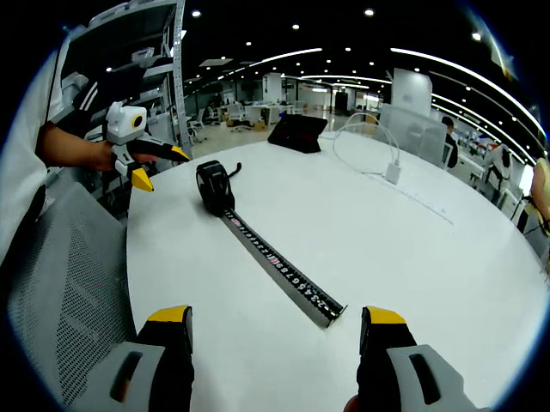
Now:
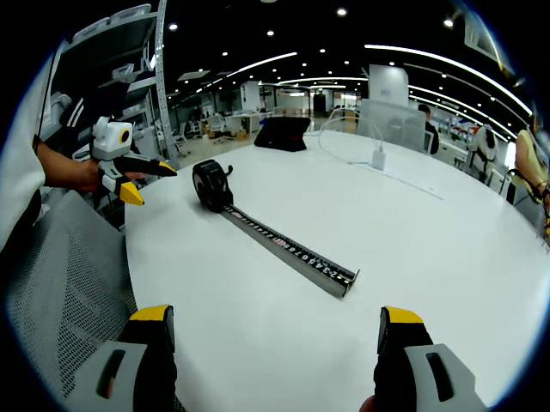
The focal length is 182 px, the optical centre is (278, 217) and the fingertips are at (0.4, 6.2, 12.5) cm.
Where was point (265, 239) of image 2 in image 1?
[260, 254]
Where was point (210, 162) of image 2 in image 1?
[214, 164]
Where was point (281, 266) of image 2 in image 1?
[271, 286]
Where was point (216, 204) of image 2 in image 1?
[216, 208]
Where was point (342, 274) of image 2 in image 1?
[330, 306]
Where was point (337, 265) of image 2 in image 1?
[326, 295]
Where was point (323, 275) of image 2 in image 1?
[310, 304]
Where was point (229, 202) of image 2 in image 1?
[230, 206]
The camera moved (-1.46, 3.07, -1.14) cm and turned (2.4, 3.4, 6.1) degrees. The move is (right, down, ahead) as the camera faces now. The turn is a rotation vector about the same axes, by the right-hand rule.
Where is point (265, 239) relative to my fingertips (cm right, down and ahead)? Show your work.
Same point in image 1: (260, 254)
Lens distortion: small
With the camera's turn undone = (260, 254) rotated by (-2.4, -3.4, -6.1) degrees = (253, 265)
Shift in y = 265 − 239 = 26 px
Pixels from centre = 265 − 217 = 48 px
Depth = (focal length × move down − pixels from centre × move ahead) / shift = (182 × 3.07 − 48 × (-1.14)) / 26 = (558.74 − (-54.72)) / 26 = 613.46 / 26 = 23.6 cm
Right of the camera = (x − centre x) × depth / focal length = (265 − 278) × 23.6 / 182 = -1.7 cm
Down from the camera = (y − centre y) × depth / focal length = (239 − 217) × 23.6 / 182 = 2.9 cm
Offset = (right, down, depth) − fingertips = (-1.7, 2.9, 23.6) − (0.4, 6.2, 12.5) = (-2.1, -3.3, 11.1) cm
Would the fingertips close on that exact spot? no
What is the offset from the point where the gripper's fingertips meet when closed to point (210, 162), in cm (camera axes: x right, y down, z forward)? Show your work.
Same point in image 1: (214, 164)
Lens distortion: small
With the camera's turn undone = (214, 164) rotated by (-2.4, -3.4, -6.1) degrees = (197, 179)
Shift in y = 179 − 162 = 17 px
Pixels from centre = 179 − 217 = -38 px
Depth = (focal length × move down − pixels from centre × move ahead) / shift = (182 × 3.07 − (-38) × (-1.14)) / 17 = (558.74 − 43.32) / 17 = 515.42 / 17 = 30.3 cm
Right of the camera ≈ -12.2 cm
Down from the camera ≈ -10.0 cm
Offset = (right, down, depth) − fingertips = (-12.2, -10.0, 30.3) − (0.4, 6.2, 12.5) = (-12.6, -16.2, 17.8) cm
Would the fingertips close on that exact spot? no
